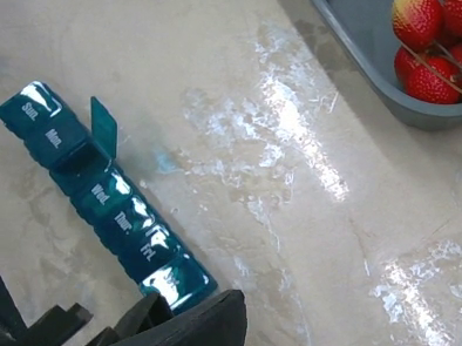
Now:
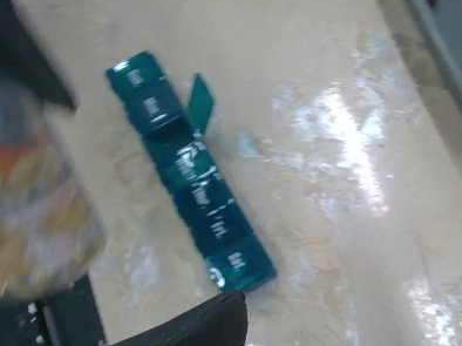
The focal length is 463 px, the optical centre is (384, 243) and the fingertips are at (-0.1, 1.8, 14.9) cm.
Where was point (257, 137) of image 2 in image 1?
[173, 151]
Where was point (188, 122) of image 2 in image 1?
[96, 148]
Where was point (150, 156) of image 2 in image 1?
[62, 190]
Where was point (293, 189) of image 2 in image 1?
[219, 197]
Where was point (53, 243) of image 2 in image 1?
out of view
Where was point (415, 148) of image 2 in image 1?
[335, 134]
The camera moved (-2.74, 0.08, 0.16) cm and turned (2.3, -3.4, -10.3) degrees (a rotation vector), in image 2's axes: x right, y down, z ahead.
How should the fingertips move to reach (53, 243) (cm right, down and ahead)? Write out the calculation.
Same point in image 1: out of view, so can't triangulate
Depth by eye ~ 16.5 cm
Right of the camera ~ -12.0 cm
Down from the camera ~ 0.0 cm
From the fingertips = (right, down, depth) - fingertips = (-12.0, 0.0, 16.5) - (-0.1, 1.8, 14.9) = (-11.9, -1.8, 1.6) cm
Between the fingers? no
